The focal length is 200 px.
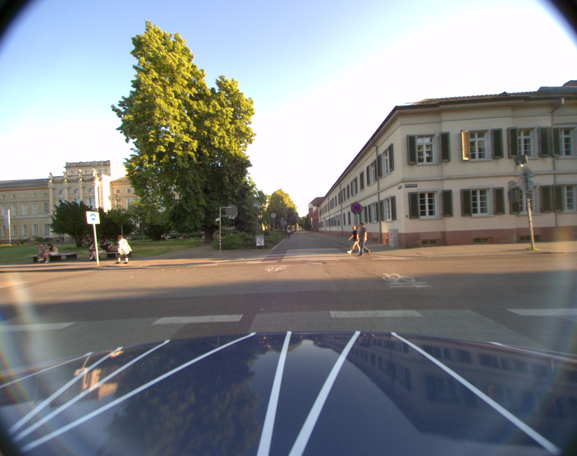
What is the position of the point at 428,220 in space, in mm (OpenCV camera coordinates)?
(8419, -606, 12274)

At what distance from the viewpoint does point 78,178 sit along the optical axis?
5821cm

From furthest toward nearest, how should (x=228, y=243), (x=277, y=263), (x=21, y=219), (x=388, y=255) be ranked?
(x=21, y=219) > (x=228, y=243) > (x=388, y=255) > (x=277, y=263)

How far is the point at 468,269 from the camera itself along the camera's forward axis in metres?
6.86

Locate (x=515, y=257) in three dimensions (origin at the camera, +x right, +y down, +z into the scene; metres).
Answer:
(9.87, 1.21, 8.84)

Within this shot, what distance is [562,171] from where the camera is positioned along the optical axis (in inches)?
479

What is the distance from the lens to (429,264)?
8.27 metres

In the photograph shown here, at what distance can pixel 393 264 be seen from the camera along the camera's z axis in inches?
336

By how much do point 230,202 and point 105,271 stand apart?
13.5 meters

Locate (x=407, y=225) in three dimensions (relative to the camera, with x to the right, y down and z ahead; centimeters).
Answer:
(720, -27, 1236)

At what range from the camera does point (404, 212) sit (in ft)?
40.7

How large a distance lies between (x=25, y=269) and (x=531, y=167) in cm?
3012

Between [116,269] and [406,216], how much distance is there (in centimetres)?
1678

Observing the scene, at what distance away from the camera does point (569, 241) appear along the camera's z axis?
39.9ft

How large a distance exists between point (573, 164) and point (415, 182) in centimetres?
949

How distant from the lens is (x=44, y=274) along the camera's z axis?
10.4 m

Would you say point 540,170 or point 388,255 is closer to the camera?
point 388,255

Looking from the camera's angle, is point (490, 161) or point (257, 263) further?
point (490, 161)

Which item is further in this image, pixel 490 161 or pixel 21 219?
pixel 21 219

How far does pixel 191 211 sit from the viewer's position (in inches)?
813

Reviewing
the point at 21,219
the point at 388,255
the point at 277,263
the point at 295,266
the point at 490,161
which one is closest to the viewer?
the point at 295,266

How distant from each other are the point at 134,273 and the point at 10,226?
85.5 meters

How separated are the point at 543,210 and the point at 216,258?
796 inches
